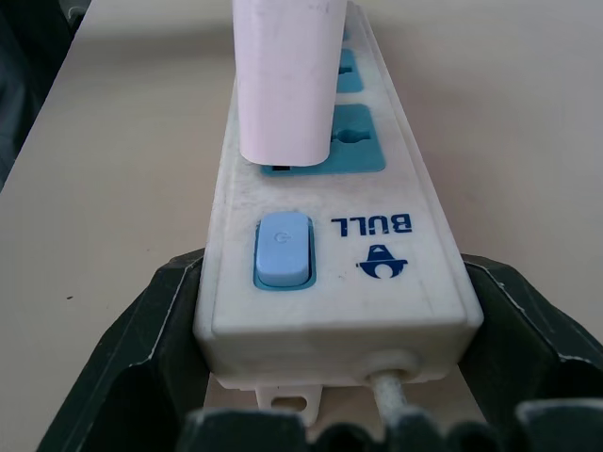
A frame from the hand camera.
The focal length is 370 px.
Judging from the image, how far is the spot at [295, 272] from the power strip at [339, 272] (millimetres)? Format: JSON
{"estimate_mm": 9}
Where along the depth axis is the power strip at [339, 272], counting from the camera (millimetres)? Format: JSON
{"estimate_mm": 74}
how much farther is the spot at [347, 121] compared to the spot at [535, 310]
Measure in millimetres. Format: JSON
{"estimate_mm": 42}
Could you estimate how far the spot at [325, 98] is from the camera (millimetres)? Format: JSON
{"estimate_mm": 80}
